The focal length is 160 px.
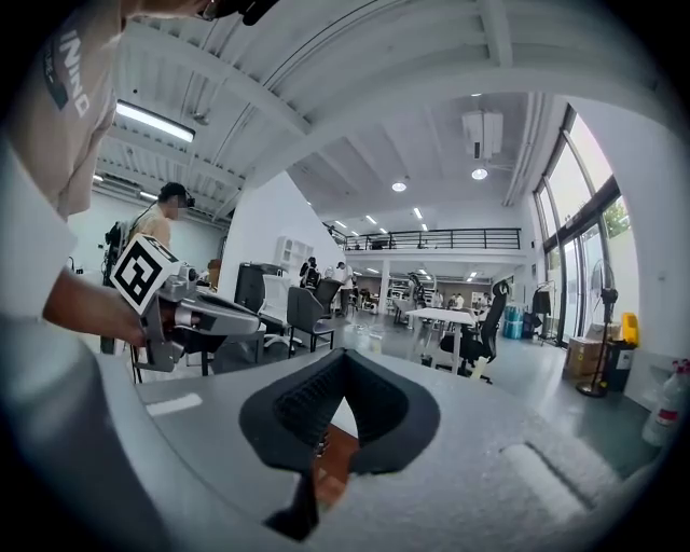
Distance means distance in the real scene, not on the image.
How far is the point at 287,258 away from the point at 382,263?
421.5 centimetres

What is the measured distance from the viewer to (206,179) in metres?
2.433

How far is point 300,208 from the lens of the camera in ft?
13.342

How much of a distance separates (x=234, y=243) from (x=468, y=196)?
703.3 cm

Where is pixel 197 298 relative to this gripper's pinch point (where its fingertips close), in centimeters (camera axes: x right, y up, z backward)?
(-19.6, 1.7, -7.1)

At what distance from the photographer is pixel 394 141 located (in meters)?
4.086

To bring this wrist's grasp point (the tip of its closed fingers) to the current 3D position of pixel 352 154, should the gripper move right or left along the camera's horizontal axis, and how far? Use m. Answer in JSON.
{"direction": "right", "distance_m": 0.226}

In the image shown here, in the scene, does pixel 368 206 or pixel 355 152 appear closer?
pixel 355 152

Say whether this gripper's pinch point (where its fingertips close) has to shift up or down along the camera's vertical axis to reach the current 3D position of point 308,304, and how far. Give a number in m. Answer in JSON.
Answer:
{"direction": "down", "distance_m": 0.234}

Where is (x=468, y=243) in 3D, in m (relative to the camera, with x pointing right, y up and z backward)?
(4.370, 1.029, -4.986)

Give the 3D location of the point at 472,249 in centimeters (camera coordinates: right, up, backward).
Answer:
(428.9, 75.7, -468.8)

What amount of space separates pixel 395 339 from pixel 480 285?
17.437ft

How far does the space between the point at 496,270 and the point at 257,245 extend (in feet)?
25.399

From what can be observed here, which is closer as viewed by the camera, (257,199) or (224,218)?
(257,199)

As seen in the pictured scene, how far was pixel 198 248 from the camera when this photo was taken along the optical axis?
3.707 metres

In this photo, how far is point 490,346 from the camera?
3.694ft

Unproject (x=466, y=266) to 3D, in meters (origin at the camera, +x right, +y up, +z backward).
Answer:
(4.534, 0.192, -5.340)

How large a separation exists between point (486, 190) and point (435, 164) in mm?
2145

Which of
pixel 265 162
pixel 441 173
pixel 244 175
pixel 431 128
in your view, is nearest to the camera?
pixel 265 162

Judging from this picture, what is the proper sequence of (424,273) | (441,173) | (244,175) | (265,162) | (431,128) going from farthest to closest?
(424,273) > (441,173) > (431,128) > (244,175) > (265,162)

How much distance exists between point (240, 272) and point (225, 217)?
9.651 ft

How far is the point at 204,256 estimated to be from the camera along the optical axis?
3829 millimetres

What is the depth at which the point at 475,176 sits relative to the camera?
147.16 inches

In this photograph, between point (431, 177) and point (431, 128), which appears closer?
point (431, 128)

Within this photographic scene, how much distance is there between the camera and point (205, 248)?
151.81 inches

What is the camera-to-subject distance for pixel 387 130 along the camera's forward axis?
372.7 cm

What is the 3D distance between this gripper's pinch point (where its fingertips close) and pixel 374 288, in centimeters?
716.1
